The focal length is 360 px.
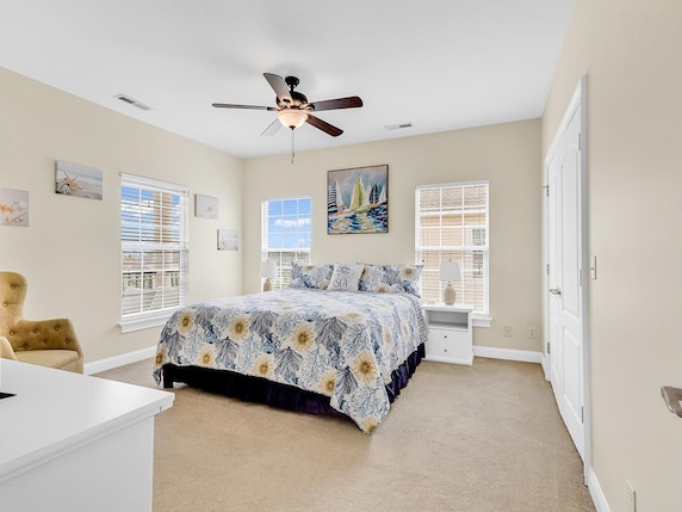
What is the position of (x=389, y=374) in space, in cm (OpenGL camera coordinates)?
(38, -92, -283)

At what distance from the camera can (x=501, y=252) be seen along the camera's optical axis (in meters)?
4.21

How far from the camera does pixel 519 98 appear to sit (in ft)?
11.6

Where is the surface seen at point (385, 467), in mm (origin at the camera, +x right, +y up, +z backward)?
(253, -1190, -2045)

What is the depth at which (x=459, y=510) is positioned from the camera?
1.70m

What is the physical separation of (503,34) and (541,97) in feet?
4.21

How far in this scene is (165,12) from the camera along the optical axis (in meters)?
2.34

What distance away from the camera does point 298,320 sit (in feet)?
9.17

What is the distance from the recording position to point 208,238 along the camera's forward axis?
16.8 ft

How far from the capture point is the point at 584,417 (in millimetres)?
1920

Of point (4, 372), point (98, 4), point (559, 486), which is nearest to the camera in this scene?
point (4, 372)

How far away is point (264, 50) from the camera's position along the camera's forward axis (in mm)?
2743

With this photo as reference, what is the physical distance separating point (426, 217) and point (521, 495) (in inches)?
129

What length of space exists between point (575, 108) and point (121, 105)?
4034 mm

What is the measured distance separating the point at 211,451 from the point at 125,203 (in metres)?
3.03

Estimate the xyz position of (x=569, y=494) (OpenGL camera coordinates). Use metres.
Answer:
(1.15, -1.20, -1.80)

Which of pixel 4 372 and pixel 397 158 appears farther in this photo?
pixel 397 158

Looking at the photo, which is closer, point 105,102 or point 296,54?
point 296,54

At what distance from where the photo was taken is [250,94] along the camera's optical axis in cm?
348

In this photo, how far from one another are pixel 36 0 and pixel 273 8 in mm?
1419

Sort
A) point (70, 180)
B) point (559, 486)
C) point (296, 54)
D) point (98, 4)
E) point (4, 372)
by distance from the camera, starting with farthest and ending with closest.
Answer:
1. point (70, 180)
2. point (296, 54)
3. point (98, 4)
4. point (559, 486)
5. point (4, 372)

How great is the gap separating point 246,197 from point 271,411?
3.77 metres

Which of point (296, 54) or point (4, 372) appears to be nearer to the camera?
point (4, 372)
